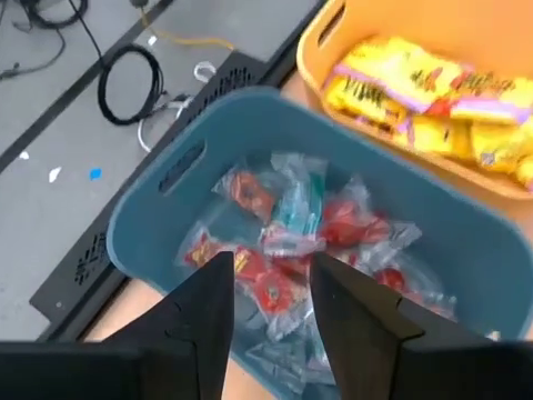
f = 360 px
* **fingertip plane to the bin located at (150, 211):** 0.11 m
